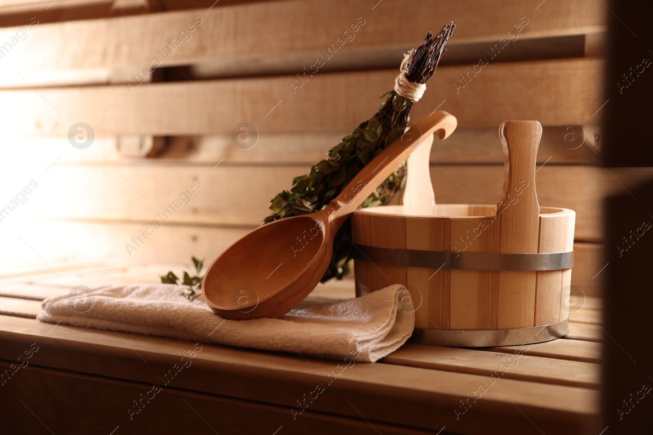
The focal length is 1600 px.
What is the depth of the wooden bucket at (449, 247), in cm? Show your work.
Endpoints: (504, 121), (504, 345)
Physical size ≈ 23.6 cm
Size in the image = 345 − 121 = 224 px
Depth = focal length × physical size ÷ size in the image = 1600 × 23.6 ÷ 224 = 168.6 cm
